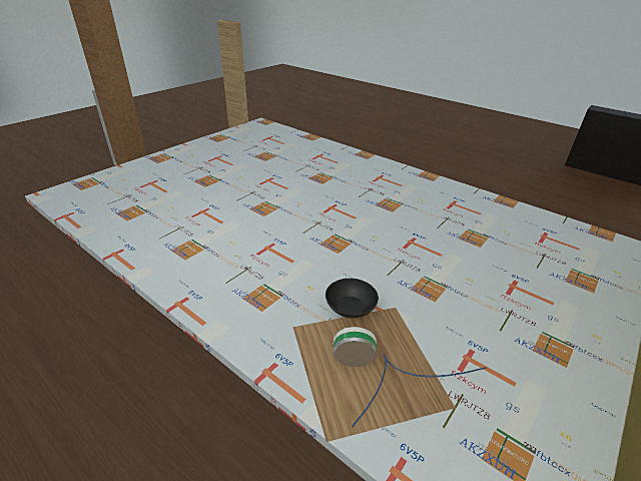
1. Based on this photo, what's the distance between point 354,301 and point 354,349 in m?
0.193
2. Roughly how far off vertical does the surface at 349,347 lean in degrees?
0
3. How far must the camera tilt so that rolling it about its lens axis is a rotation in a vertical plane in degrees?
35
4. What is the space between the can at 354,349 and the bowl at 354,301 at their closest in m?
0.073
